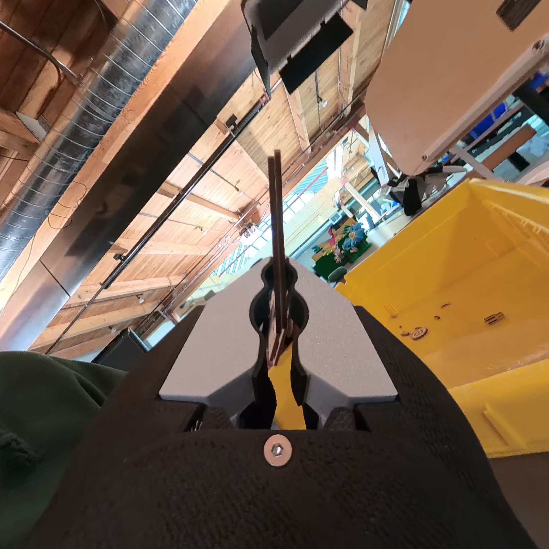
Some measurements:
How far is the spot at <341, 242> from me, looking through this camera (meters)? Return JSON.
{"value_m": 0.98}
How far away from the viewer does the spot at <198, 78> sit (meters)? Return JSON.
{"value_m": 2.12}
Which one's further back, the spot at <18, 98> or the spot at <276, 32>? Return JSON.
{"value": "spot at <18, 98>"}
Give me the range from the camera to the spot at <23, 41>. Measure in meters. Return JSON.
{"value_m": 1.85}
